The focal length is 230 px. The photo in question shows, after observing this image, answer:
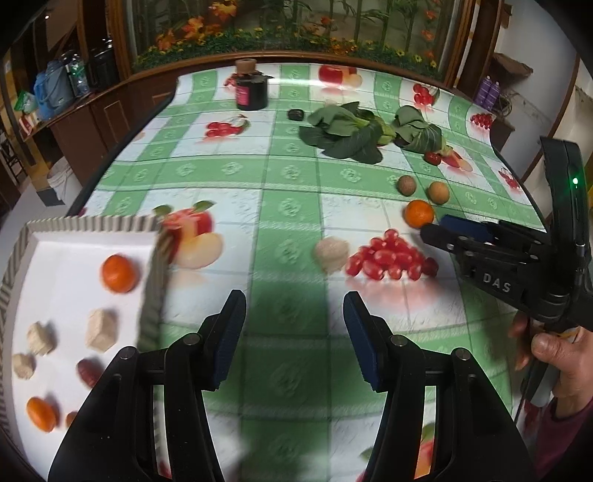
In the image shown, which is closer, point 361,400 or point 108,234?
point 361,400

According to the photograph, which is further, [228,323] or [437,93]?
[437,93]

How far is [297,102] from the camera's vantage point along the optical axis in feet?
1.219

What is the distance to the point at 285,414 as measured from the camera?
0.118m

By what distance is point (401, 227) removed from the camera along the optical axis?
211mm

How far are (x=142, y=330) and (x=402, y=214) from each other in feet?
0.823

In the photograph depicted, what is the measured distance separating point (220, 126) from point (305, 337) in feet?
1.024

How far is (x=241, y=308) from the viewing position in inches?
4.28

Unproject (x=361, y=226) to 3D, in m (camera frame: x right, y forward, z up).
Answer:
(0.063, 0.208, 0.015)

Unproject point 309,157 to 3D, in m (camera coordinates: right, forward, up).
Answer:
(0.019, 0.264, 0.104)

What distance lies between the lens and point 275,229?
0.201 meters

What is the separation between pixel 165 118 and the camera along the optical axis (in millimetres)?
329

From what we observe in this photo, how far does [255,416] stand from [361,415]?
7.2 cm

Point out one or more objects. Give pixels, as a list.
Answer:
- white tray (66,237)
- dark red date (87,371)

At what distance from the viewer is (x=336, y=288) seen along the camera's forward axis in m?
0.173

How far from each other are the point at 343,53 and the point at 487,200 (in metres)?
1.046

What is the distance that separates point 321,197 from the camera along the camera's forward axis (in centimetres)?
22.6

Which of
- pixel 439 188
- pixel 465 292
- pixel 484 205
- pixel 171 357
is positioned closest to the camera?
pixel 171 357
